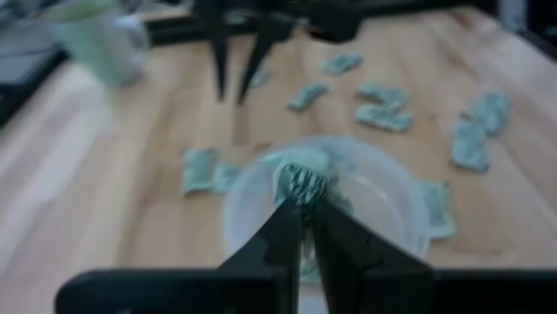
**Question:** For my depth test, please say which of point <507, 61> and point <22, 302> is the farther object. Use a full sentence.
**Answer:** Of point <507, 61> and point <22, 302>, the one with the larger depth is point <507, 61>.

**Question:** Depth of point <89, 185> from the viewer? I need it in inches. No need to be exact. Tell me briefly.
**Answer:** The image puts point <89, 185> at a depth of 12 inches.

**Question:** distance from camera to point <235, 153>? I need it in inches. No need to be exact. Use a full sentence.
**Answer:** From where the picture was taken, point <235, 153> is about 12 inches away.

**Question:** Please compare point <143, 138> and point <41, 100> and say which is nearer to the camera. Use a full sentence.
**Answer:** For point <143, 138> versus point <41, 100>, closer to the camera is point <143, 138>.

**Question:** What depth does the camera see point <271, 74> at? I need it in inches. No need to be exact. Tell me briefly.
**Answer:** By my estimate, point <271, 74> is 16 inches from the camera.

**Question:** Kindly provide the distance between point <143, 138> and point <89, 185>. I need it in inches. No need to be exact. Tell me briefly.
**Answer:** Between point <143, 138> and point <89, 185>, the distance is 3 inches.

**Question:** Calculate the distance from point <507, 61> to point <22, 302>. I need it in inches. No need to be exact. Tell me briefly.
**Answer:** The Euclidean distance from point <507, 61> to point <22, 302> measures 22 inches.

